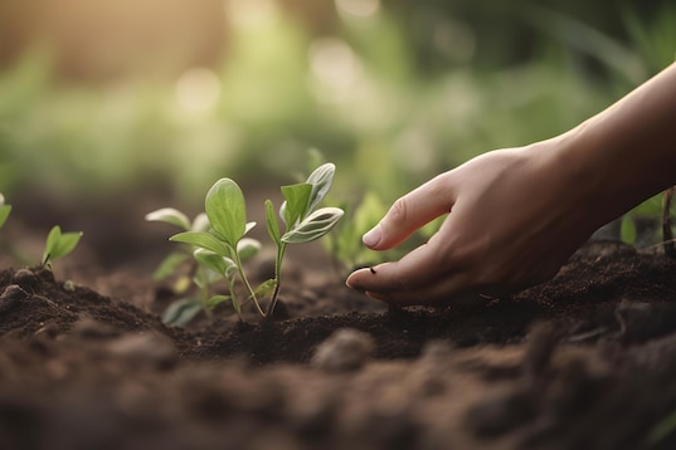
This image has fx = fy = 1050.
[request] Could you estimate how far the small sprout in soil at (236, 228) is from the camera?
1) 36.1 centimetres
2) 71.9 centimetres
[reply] 2)
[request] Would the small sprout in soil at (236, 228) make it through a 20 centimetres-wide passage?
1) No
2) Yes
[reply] 2)
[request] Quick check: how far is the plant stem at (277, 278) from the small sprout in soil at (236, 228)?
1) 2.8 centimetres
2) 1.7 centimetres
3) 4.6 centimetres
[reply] 3)
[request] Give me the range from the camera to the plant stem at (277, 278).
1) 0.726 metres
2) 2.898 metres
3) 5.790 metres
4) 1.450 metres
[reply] 1)
